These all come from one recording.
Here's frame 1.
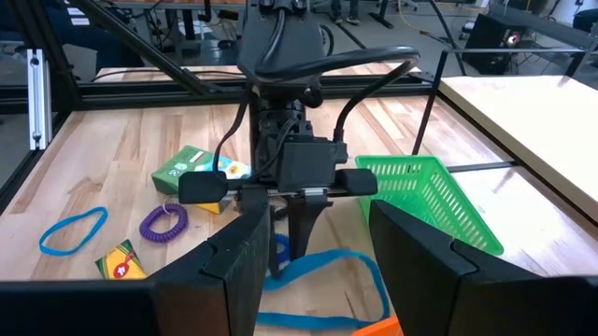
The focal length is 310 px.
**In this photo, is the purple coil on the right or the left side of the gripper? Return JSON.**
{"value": "left"}

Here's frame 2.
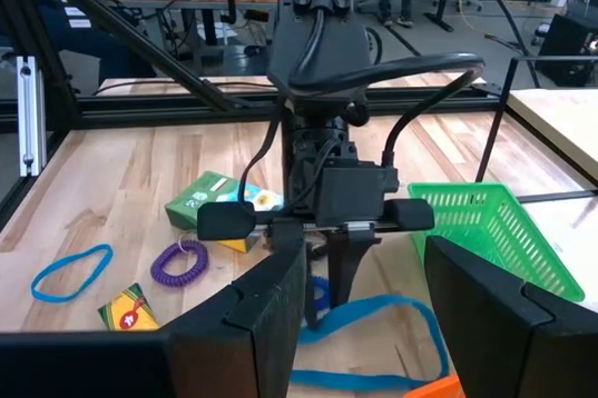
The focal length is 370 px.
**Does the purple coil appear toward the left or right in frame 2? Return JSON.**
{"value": "left"}

